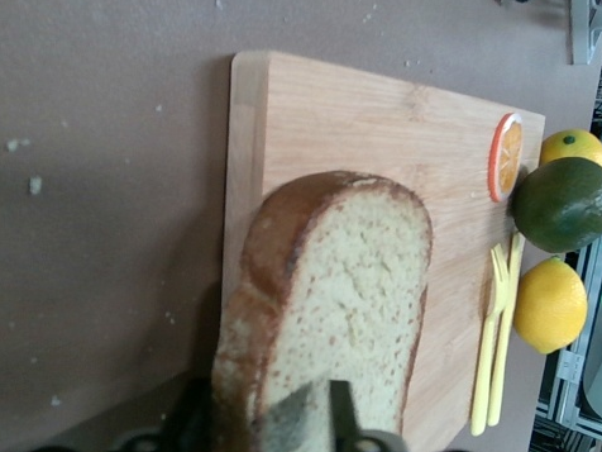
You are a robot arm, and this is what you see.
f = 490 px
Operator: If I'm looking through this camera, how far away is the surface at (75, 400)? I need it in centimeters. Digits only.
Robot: 13.1
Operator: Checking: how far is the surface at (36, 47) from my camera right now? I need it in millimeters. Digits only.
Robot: 109
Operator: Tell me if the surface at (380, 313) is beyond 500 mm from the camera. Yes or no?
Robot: No.
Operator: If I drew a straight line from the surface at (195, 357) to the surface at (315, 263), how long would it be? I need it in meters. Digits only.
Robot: 0.054
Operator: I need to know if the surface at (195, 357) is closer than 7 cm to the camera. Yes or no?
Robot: No.
